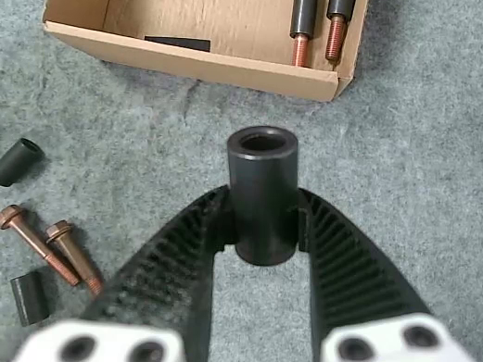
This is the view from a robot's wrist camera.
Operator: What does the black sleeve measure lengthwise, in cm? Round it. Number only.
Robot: 4
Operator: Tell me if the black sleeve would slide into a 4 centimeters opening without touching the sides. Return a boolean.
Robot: True
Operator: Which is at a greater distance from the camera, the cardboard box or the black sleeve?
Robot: cardboard box
